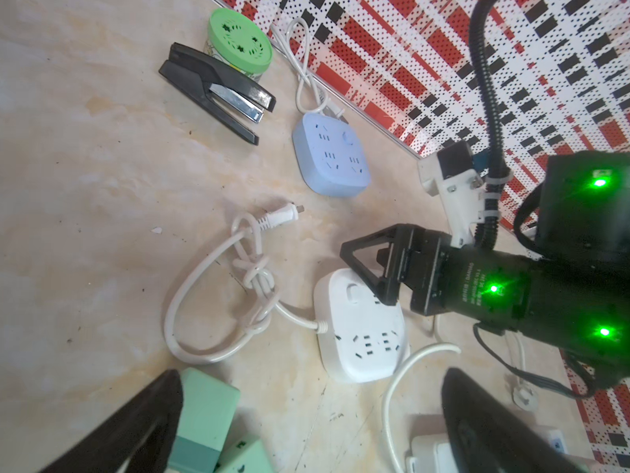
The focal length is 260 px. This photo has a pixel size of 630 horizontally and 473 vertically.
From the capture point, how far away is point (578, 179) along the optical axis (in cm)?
16.0

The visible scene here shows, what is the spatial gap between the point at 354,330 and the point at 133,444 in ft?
0.643

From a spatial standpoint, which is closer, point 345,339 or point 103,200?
point 103,200

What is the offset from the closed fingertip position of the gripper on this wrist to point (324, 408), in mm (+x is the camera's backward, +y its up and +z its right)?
(-139, -90, 10)

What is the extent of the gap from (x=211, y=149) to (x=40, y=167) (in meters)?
0.126

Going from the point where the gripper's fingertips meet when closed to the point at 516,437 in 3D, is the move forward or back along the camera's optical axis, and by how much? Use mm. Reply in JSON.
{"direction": "back", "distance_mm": 29}

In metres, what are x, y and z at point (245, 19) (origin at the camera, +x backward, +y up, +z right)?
(-0.289, 0.223, -0.076)

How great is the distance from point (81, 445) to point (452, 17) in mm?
544

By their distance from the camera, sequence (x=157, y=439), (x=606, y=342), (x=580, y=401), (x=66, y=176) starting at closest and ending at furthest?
1. (x=157, y=439)
2. (x=606, y=342)
3. (x=66, y=176)
4. (x=580, y=401)

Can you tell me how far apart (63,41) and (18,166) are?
0.393 feet

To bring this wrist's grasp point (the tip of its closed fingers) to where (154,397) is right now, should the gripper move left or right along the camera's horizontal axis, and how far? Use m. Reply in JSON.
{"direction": "left", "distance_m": 0.046}

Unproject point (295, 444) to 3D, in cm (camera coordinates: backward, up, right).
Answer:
(-21.0, -15.2, -1.6)

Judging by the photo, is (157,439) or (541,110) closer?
(157,439)

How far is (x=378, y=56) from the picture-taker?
1.474 ft

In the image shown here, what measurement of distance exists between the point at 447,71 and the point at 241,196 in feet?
1.383

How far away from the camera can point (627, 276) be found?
0.162 meters

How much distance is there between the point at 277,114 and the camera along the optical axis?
0.340m

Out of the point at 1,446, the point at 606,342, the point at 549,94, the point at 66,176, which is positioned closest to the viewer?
the point at 1,446

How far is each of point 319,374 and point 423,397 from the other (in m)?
0.145

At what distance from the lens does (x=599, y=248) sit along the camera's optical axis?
0.156 m

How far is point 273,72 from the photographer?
14.47 inches

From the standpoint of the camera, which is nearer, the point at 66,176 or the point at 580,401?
the point at 66,176

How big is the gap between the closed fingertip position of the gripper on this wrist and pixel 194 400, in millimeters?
108

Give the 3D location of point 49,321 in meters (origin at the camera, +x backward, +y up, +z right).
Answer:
(-0.156, -0.047, -0.158)

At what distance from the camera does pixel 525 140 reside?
0.544 metres

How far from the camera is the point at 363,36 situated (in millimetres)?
426

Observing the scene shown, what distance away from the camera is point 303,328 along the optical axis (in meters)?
0.250
